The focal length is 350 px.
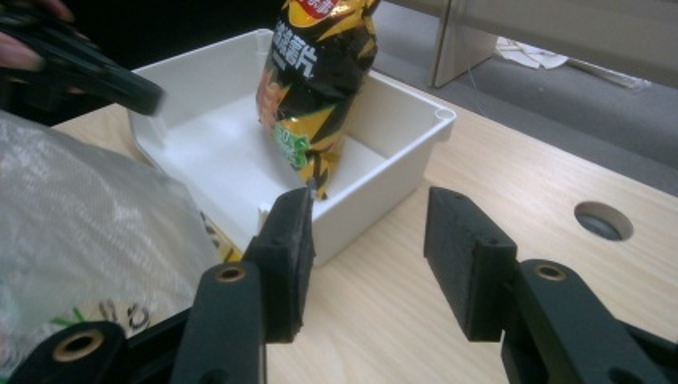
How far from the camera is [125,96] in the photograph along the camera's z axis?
268 millimetres

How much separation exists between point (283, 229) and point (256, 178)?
0.297 metres

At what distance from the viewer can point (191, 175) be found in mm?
366

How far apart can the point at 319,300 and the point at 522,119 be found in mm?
1585

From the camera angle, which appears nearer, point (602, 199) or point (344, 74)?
point (344, 74)

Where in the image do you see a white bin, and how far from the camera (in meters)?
[384, 170], 0.257 meters

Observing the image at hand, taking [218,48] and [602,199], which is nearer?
[602,199]

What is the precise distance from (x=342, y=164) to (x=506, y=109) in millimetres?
1489

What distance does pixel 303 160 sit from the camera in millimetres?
325

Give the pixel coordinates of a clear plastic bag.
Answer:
[87,232]

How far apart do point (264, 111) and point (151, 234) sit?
224mm

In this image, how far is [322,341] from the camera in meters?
0.245

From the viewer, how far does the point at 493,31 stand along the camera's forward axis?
1.402 metres

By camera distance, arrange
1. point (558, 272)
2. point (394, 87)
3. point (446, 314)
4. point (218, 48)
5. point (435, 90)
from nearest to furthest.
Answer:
point (558, 272)
point (446, 314)
point (394, 87)
point (218, 48)
point (435, 90)

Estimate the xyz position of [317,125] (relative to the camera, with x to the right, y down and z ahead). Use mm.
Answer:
(-19, -60, 314)

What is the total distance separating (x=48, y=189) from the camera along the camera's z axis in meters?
0.155

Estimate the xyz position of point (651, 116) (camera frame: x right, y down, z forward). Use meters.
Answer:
(1.413, -0.343, 1.556)

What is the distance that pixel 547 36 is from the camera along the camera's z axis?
126.3 centimetres

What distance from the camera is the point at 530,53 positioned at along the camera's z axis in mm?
1960
